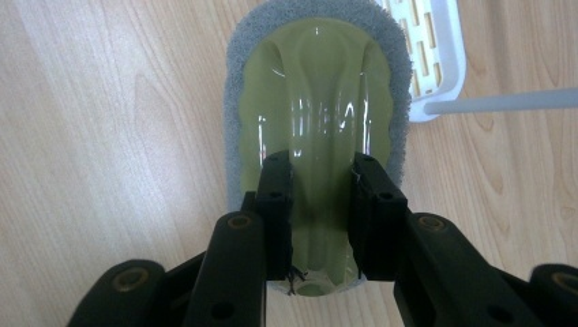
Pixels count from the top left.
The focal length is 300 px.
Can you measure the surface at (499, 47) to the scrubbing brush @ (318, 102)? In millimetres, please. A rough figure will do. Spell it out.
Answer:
One hundred ninety-nine millimetres.
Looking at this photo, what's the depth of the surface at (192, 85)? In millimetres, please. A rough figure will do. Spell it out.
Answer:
One hundred seventy-seven millimetres.
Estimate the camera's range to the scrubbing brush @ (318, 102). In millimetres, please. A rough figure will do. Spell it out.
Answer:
Ninety-two millimetres.
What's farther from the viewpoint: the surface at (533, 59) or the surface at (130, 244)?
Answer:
The surface at (533, 59).
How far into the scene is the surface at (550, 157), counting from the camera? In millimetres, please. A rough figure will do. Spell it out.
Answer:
Two hundred thirty-four millimetres.
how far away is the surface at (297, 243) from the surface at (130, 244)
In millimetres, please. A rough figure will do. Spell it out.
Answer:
One hundred thirty-five millimetres.
